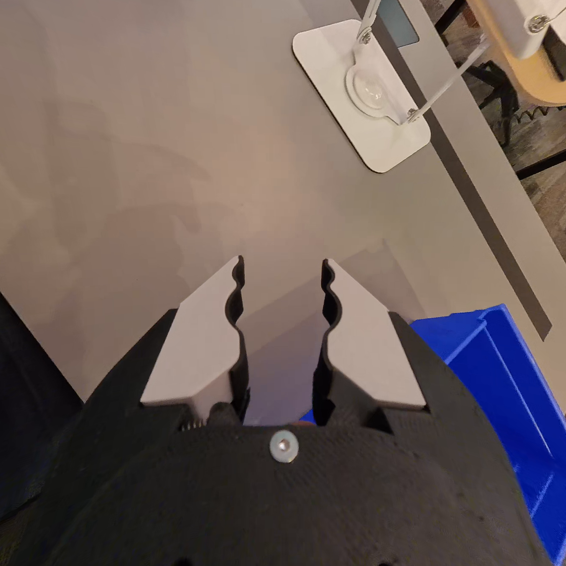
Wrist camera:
Point (556, 239) or point (378, 96), farther from camera?
point (556, 239)

Please report the distance between the lens and point (12, 547).
5.0 in

how far away is point (378, 96) from point (393, 32)
6.7 in

How far into the scene is point (519, 371), counting from the camera?
10.0 in

Please report the distance between the lens and point (552, 342).
17.0 in

Is it point (72, 54) or point (393, 32) that's closer to the camera?
point (72, 54)

For the log: distance between point (12, 547) and point (556, 239)?
113.1 in

